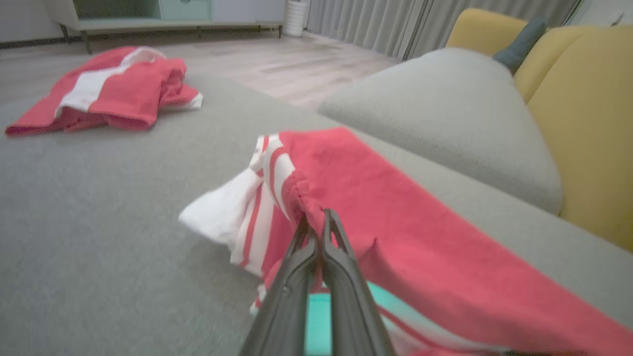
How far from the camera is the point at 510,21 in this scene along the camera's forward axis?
6.276 feet

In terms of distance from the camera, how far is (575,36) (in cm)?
101.6

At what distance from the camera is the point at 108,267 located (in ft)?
0.495

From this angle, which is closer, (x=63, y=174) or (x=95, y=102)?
(x=63, y=174)

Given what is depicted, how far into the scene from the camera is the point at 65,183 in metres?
0.196

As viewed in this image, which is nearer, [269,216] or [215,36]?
[269,216]

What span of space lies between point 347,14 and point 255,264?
13.607 feet

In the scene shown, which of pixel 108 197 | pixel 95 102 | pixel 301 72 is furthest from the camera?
pixel 301 72

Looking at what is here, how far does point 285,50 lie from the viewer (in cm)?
240.8

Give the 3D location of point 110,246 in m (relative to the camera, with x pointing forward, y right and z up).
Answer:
(0.161, -0.140, -0.033)

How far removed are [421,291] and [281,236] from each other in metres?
0.084

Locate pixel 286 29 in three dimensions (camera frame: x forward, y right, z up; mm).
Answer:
(3018, -379, 2111)

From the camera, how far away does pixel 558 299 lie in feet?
0.502

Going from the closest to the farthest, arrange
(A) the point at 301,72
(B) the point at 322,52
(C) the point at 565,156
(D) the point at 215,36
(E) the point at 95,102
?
(E) the point at 95,102 → (C) the point at 565,156 → (A) the point at 301,72 → (D) the point at 215,36 → (B) the point at 322,52

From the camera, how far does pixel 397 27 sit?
309.6 centimetres

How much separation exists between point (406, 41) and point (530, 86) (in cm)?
241.3

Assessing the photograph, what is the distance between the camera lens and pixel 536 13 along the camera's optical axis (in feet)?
7.857

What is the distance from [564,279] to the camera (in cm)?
19.6

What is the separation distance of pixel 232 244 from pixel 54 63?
203.3 centimetres

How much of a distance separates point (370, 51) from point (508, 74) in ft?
7.612

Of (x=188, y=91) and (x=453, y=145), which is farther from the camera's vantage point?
(x=453, y=145)

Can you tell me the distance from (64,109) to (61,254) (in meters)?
0.171

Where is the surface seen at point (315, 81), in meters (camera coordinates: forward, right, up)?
(1.792, -0.008, 0.862)
